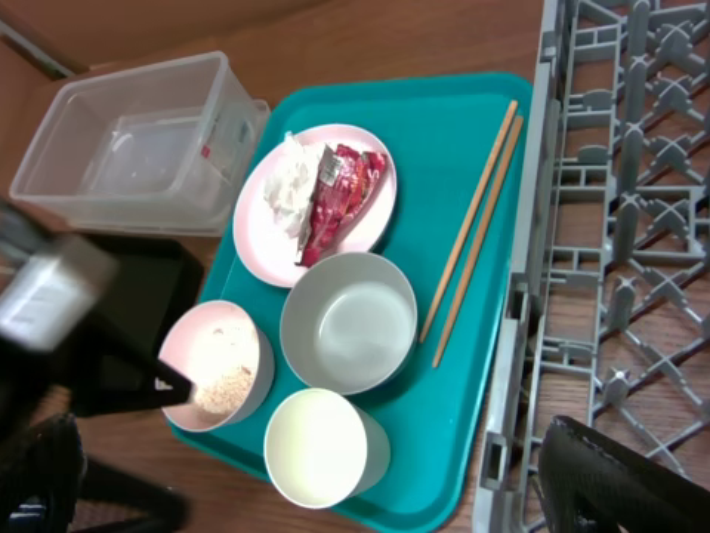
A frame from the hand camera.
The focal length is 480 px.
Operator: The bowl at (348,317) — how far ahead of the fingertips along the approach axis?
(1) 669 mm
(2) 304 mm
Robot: (2)
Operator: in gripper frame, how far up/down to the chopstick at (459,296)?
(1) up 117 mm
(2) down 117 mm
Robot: (2)
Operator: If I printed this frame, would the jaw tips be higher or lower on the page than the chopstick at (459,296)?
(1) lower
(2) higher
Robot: (1)
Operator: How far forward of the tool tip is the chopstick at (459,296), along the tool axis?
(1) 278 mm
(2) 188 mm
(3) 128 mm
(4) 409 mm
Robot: (1)
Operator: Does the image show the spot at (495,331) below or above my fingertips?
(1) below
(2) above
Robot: (2)
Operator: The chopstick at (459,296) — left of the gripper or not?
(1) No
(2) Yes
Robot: (1)
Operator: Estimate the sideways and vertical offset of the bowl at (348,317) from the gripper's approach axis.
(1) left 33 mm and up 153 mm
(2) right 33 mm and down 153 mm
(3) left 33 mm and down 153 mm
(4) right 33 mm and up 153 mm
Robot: (2)
